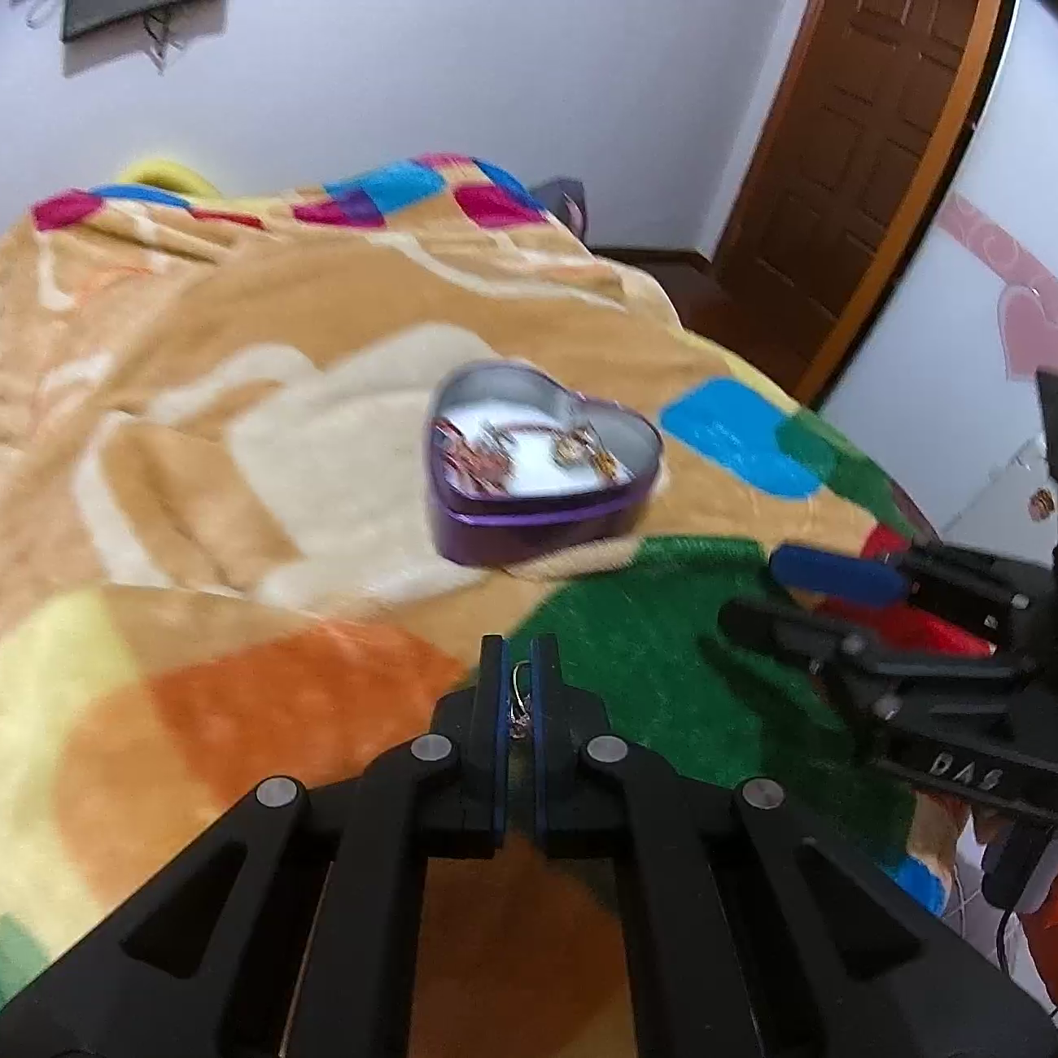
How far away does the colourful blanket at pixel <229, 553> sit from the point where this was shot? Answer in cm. 16.9cm
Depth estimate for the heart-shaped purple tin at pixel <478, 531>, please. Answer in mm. 173mm
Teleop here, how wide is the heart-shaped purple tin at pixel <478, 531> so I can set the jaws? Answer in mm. 92mm
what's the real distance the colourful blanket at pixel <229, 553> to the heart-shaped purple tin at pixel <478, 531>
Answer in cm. 9.8cm
